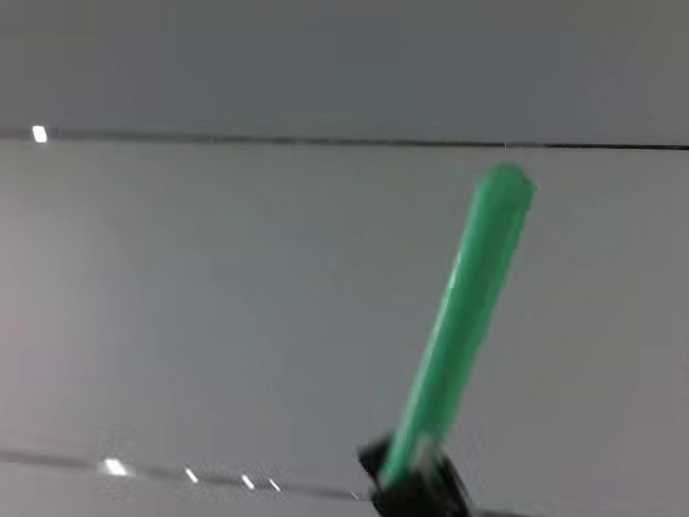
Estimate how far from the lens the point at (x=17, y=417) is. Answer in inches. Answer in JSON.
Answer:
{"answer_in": 34.2}
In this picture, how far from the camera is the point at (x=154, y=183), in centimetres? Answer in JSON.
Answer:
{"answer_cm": 88.6}
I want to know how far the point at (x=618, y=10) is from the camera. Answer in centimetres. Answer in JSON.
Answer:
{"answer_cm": 57.2}
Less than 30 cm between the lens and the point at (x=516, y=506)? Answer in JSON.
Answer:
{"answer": false}
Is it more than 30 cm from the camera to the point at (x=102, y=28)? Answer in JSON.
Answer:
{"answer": true}
